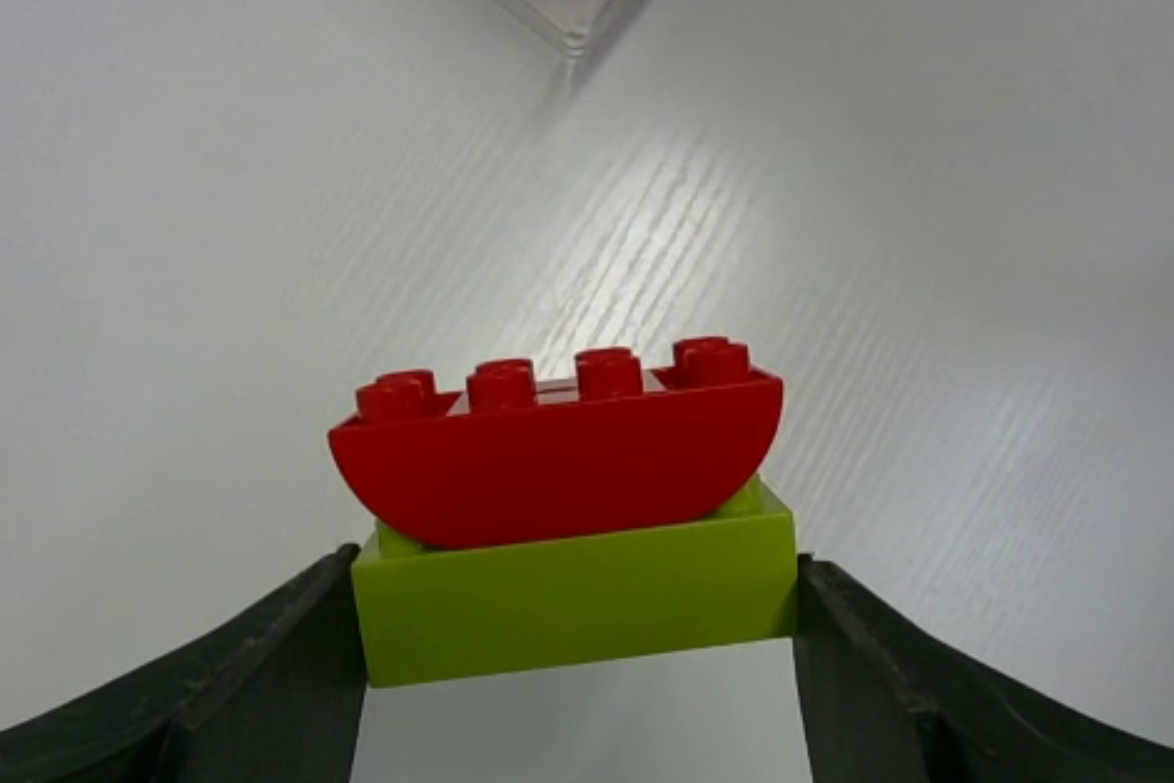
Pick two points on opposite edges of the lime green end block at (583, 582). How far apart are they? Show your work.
Actual size ≈ 6.3 cm
Edges: (359, 610), (797, 557)
Apparent size = √((797 - 359)² + (610 - 557)²) = 441 px
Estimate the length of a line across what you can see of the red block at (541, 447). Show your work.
Actual size ≈ 6.1 cm
Edges: (340, 469), (776, 423)
Apparent size = √((776 - 340)² + (469 - 423)²) = 438 px
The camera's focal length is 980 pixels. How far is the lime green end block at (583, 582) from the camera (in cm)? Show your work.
Distance = focal length × actual size / apparent size = 980 × 6.3 / 441 = 14.0 cm
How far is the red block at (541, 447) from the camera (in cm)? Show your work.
Distance = focal length × actual size / apparent size = 980 × 6.1 / 438 = 13.6 cm
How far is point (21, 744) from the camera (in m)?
0.080
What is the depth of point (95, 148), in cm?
28.6
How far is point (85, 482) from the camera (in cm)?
28.0
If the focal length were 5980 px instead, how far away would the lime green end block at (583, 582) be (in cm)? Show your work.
Distance = focal length × actual size / apparent size = 5980 × 6.3 / 441 = 85.4 cm
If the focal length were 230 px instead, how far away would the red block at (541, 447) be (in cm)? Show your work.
Distance = focal length × actual size / apparent size = 230 × 6.1 / 438 = 3.2 cm
